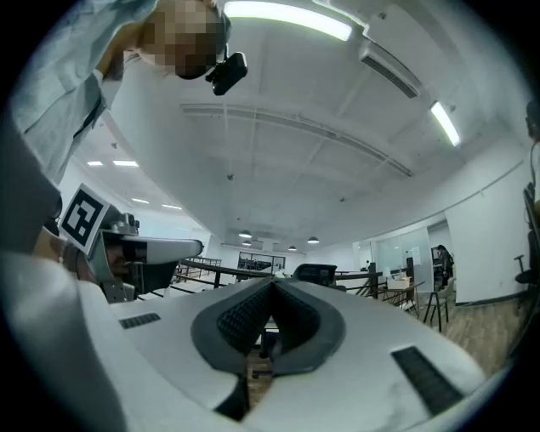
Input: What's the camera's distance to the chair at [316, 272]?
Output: The camera is 0.79 metres from the chair at [316, 272].
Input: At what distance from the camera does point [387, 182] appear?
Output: About 3.00 metres from the camera.
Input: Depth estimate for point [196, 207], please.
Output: Looks like 3.63 metres.
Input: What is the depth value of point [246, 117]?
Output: I'd estimate 1.93 metres.
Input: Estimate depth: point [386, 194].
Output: 3.04 metres or so.
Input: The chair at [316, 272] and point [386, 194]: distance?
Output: Somewhere around 4.05 metres.
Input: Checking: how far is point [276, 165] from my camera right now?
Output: 3.26 metres, roughly.
